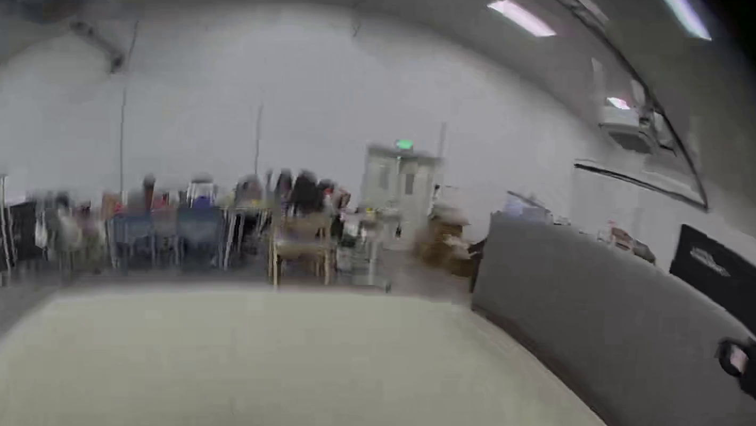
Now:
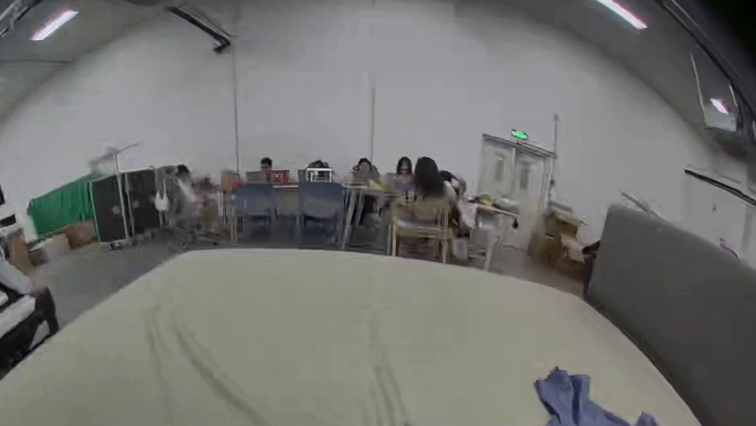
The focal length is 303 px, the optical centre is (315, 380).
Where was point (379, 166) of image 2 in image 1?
[262, 180]
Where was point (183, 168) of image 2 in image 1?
[63, 199]
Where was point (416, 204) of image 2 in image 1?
[296, 221]
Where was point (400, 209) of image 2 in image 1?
[279, 229]
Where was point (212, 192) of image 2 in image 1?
[91, 220]
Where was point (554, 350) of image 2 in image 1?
[440, 382]
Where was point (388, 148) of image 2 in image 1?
[273, 160]
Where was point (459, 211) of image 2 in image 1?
[342, 222]
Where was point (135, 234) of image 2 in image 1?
[18, 266]
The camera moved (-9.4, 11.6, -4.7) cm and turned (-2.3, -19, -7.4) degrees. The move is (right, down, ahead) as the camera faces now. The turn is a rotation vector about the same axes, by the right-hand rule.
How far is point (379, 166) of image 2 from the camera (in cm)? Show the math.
In image 1: (262, 180)
Lens distortion: too large to triangulate
Estimated depth ≈ 457.7 cm
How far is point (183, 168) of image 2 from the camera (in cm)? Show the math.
In image 1: (63, 199)
Lens distortion: too large to triangulate
Estimated depth ≈ 291.7 cm
